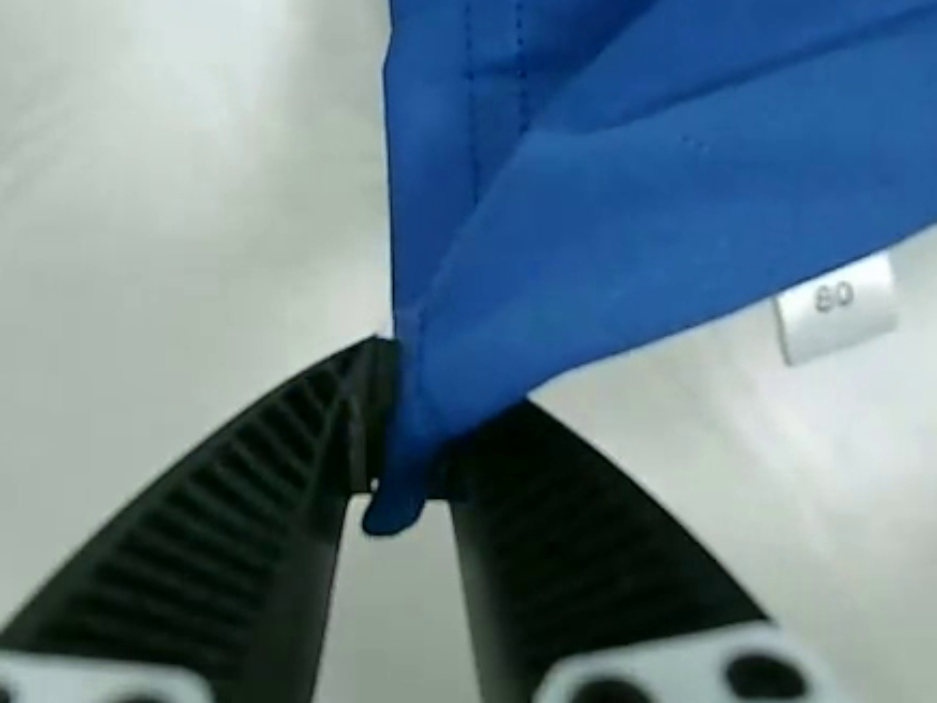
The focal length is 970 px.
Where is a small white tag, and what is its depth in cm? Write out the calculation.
Location: (837, 309)
Edge pixels: (780, 333), (895, 286)
Size in the image = √((895 - 780)² + (333 - 286)²) = 124 px
Actual size ≈ 2.1 cm
Depth = focal length × actual size / size in the image = 970 × 2.1 / 124 = 16.4 cm
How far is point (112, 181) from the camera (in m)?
0.203
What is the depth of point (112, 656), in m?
0.079
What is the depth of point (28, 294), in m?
0.217
